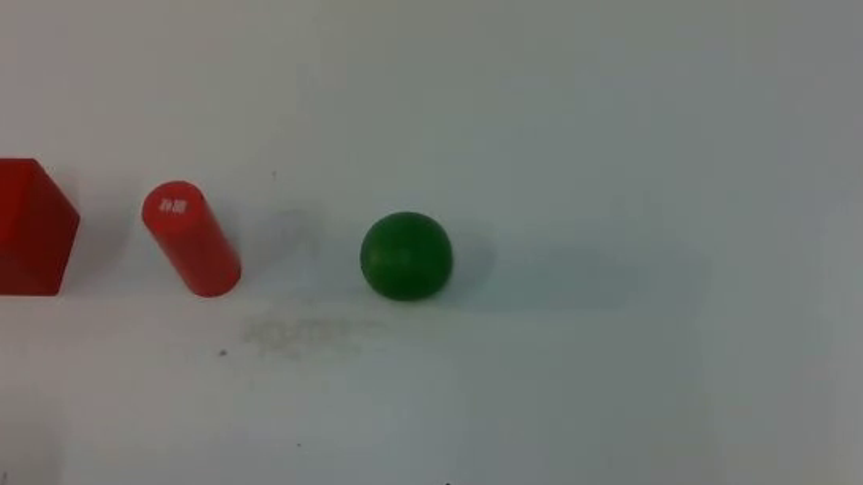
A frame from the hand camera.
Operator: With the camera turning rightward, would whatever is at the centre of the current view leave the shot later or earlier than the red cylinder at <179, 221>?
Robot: later
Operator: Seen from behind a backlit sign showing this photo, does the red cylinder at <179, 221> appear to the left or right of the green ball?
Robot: right
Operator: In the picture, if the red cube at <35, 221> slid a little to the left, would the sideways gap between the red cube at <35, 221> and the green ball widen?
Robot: yes
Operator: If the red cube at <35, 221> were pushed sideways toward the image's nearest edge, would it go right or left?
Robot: left
